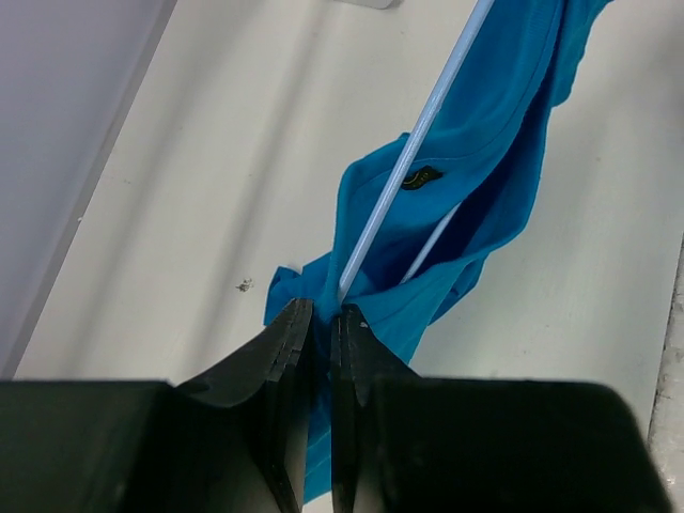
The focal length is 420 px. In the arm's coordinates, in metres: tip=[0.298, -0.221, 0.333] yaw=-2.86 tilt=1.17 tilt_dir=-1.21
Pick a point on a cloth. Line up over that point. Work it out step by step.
Cloth: pixel (481, 154)
Spot straight below the gripper: (322, 310)
Gap right in the picture: about 0.063 m
Gap up in the picture: about 0.067 m
Picture right, in the arm's axes = (cos(yaw), sin(yaw)) = (cos(-2.86), sin(-2.86)) = (-0.961, -0.278)
Picture up, in the arm's axes = (-sin(yaw), cos(yaw)) = (0.278, -0.961)
Move = gap right * picture right + gap up * picture up = 0.063 * (-0.961, -0.278) + 0.067 * (0.278, -0.961) = (-0.042, -0.082) m
New position = tip + move = (0.298, -0.221) + (-0.042, -0.082) = (0.256, -0.303) m
Length of the move = sqrt((-0.042)^2 + (-0.082)^2) = 0.092 m
Lined up before the move (within 0.02 m)? 0.092 >= 0.02, so no
